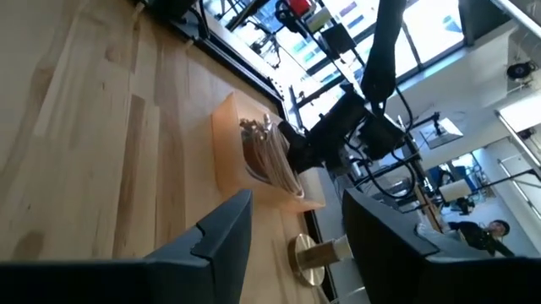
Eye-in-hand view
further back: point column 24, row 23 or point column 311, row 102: point column 311, row 102
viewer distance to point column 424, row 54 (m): 4.27
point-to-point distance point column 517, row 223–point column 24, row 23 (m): 4.95
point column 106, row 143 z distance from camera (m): 0.32
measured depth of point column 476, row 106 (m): 4.57
